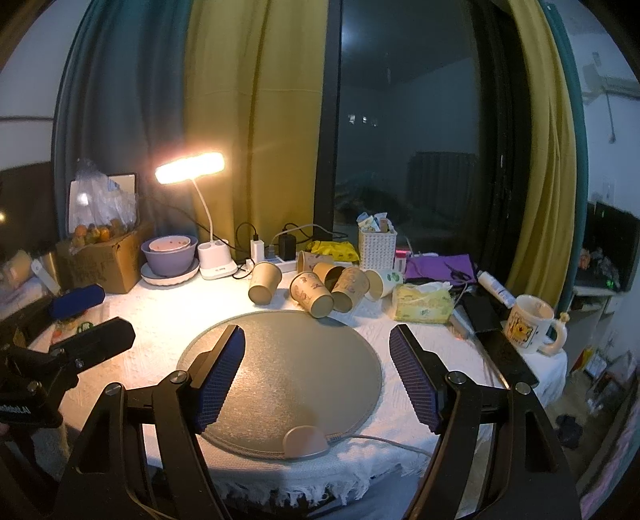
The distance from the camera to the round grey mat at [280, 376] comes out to 0.328 meters.
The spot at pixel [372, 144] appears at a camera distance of 0.756 meters.
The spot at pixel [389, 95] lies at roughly 0.710 meters from the camera.
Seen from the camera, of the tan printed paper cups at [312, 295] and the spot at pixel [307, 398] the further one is the tan printed paper cups at [312, 295].
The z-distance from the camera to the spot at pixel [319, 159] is 0.688 meters.
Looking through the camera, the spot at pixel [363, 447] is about 0.224 meters away.
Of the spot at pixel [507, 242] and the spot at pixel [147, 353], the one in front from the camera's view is the spot at pixel [147, 353].
